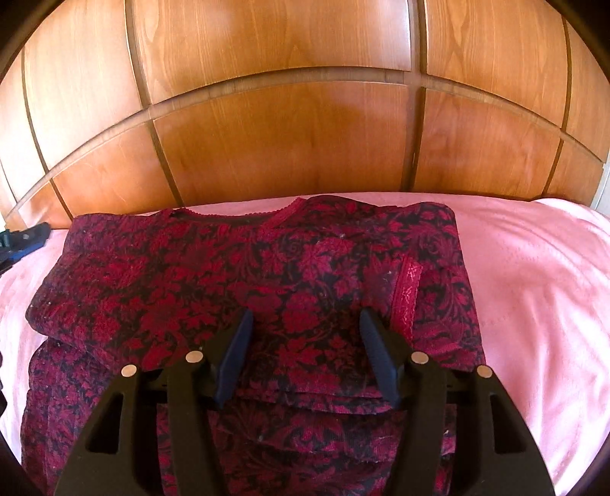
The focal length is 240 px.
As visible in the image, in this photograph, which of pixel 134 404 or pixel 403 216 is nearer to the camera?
pixel 134 404

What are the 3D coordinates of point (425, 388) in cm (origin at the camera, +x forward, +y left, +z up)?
(6.0, -4.0, -4.3)

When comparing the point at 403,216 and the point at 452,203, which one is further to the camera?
the point at 452,203

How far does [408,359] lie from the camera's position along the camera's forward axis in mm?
75

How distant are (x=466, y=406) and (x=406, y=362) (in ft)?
0.106

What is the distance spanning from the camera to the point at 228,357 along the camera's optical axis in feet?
0.266

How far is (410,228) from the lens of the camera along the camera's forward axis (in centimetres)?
16.7

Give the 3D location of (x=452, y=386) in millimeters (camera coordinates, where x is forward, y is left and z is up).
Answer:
(64, -56, -48)

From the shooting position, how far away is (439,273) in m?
0.146

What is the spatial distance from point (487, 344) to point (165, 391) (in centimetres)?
21.5

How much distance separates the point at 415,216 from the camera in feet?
0.557

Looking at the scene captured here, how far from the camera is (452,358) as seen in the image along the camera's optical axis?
4.45 inches

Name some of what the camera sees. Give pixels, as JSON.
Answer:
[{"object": "panelled wooden headboard", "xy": [282, 145]}, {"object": "dark red floral knitted garment", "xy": [244, 290]}, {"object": "lacy cuff", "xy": [408, 294]}]

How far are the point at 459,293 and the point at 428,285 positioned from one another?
0.079 ft

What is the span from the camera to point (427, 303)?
5.41 inches

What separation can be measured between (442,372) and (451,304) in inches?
3.24

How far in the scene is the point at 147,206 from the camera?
360 millimetres
